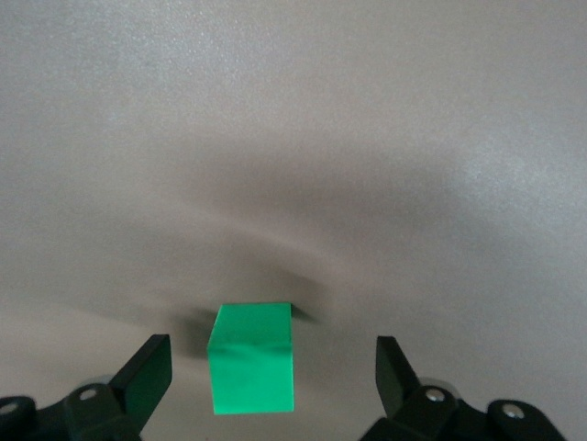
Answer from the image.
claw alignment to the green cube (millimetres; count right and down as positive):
[-6, -14]
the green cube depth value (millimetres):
135
